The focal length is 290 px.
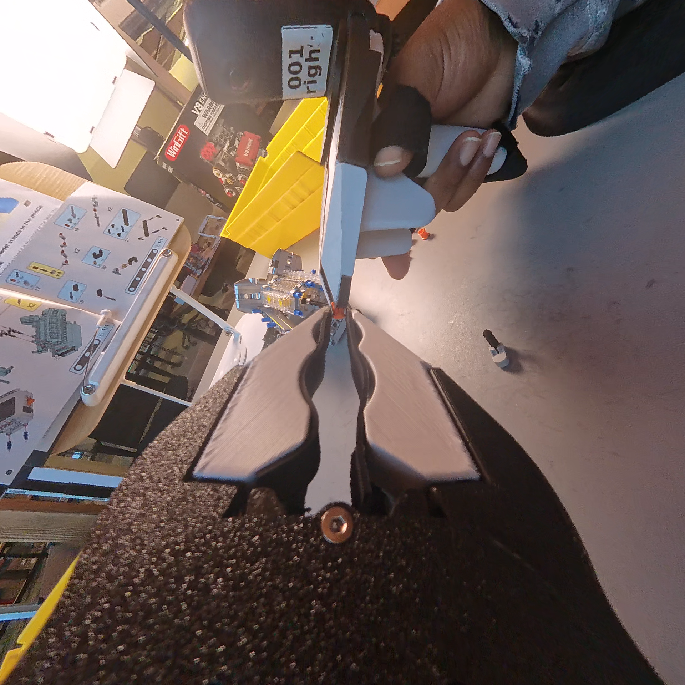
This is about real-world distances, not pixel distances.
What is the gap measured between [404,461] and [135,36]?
5.866 m

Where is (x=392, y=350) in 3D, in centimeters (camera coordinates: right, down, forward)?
(1.8, 0.3, 10.5)

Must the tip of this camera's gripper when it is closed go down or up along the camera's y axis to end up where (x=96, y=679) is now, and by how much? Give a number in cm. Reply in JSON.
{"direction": "down", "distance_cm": 5.7}

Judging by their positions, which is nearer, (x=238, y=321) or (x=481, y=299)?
(x=481, y=299)

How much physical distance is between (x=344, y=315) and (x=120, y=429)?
2.380 meters

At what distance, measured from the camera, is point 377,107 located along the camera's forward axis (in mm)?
144

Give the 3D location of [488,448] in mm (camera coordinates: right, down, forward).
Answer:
(36, 26, 71)

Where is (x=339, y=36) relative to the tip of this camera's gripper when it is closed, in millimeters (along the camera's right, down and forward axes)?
(-1, -140, -7)

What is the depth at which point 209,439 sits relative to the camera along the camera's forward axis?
0.072 metres

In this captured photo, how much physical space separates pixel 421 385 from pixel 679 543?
0.351ft

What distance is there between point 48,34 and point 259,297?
551mm

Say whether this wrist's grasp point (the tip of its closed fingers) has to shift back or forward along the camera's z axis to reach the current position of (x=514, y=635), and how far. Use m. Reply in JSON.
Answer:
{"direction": "back", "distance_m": 0.112}

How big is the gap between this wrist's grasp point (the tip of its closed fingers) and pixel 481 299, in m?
0.106

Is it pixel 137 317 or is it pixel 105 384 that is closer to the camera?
pixel 105 384

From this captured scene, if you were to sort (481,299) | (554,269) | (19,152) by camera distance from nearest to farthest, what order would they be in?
(554,269) < (481,299) < (19,152)

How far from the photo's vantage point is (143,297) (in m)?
0.354

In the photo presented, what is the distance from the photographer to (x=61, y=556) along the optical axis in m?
1.759

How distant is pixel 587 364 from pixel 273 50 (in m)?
0.240

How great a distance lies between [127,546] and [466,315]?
20.1 cm

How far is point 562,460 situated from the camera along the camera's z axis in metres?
0.130

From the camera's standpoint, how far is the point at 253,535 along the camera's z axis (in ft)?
0.165

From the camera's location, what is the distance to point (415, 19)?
0.456 m

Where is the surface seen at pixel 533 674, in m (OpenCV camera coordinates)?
(0.025, 0.043, 0.037)

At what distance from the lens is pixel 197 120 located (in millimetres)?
561

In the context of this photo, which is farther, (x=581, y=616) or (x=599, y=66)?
(x=599, y=66)

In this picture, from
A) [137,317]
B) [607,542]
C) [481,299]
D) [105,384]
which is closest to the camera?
[607,542]

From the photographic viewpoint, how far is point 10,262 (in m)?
0.330
